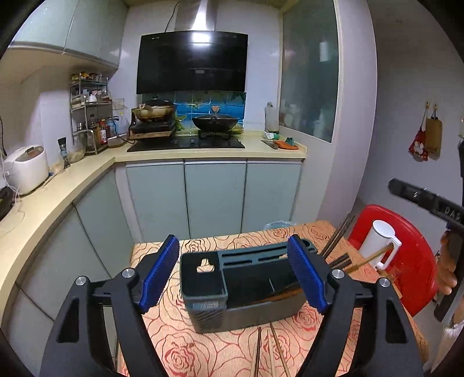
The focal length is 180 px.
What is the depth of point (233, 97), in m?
1.339
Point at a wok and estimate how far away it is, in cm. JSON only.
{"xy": [215, 122], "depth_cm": 103.2}
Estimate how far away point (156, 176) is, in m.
0.983
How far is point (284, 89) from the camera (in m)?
1.263
